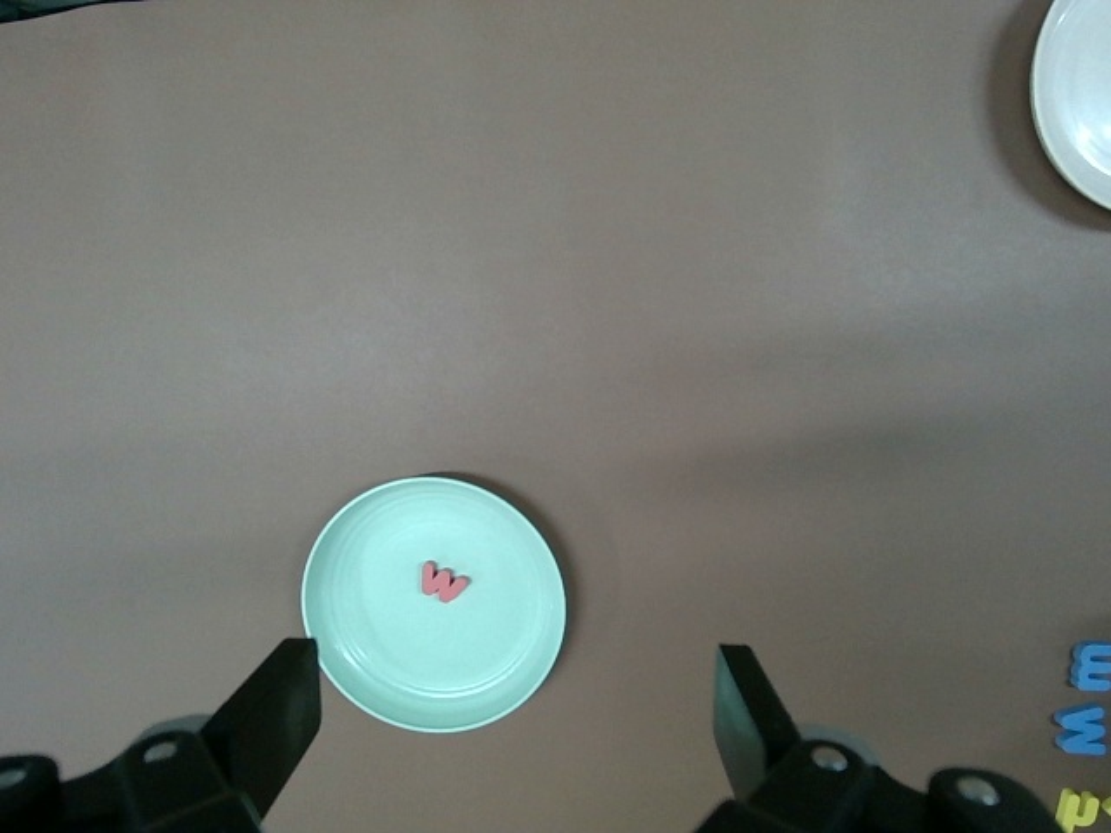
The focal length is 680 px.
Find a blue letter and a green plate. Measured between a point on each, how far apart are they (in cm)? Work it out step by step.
Blue letter: pixel (1082, 728), depth ≈ 51.0 cm
Green plate: pixel (434, 606), depth ≈ 52.3 cm
Offset in the image plane ≈ 50.4 cm
Depth offset = 52.3 − 51.0 = 1.3 cm
Total distance = √(offset in the image plane² + depth offset²) = √(50.4² + 1.3²) = 50.4 cm
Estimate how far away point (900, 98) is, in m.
0.470
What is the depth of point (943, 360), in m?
0.489
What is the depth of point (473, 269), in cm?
49.7
